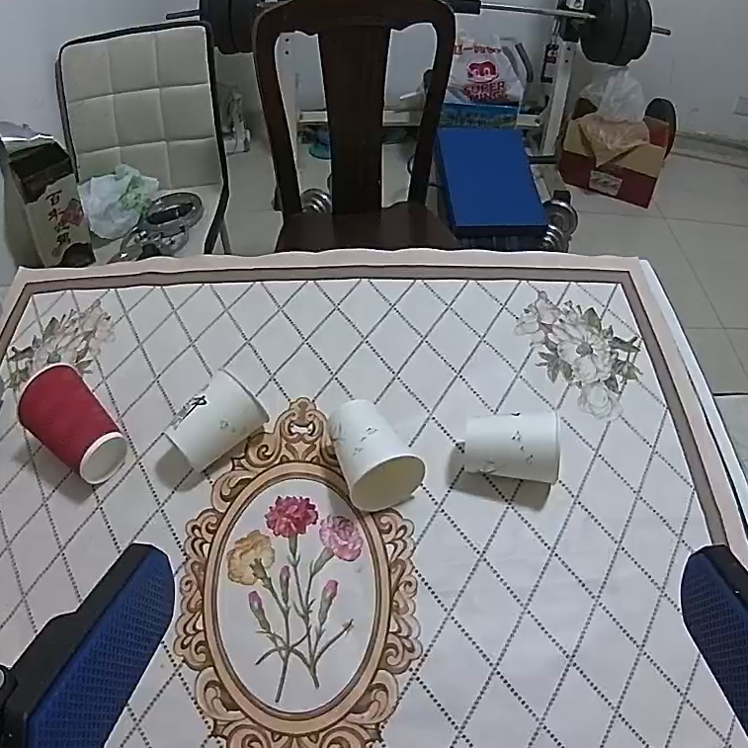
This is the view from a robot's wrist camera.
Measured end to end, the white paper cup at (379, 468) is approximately 9.9 centimetres.
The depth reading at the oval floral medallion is 50.0 centimetres.
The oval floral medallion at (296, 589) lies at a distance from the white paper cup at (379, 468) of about 13.0 centimetres.
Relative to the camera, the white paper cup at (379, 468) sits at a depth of 51.3 centimetres.
